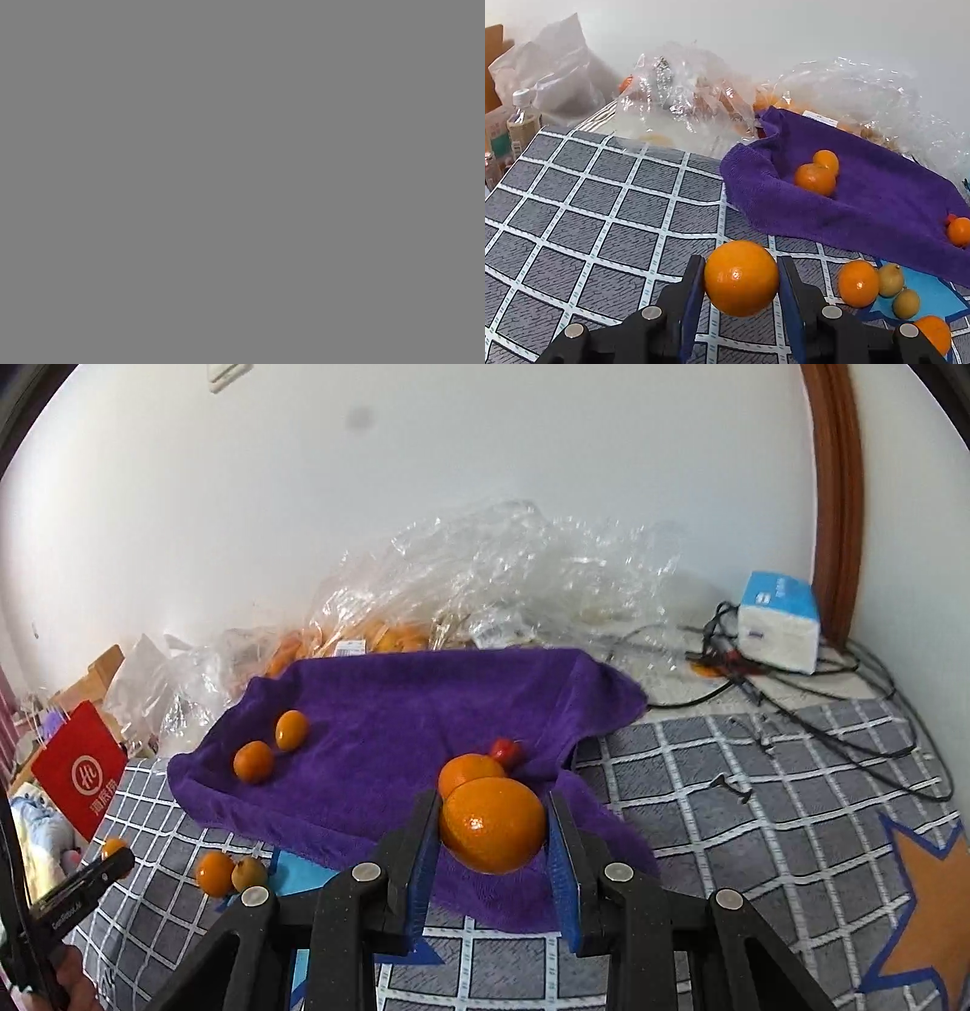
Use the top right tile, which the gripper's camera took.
(1) Give me the width of the round orange citrus seen at (742, 278), please. (in centimeters) No need to be exact.
Solution: 3
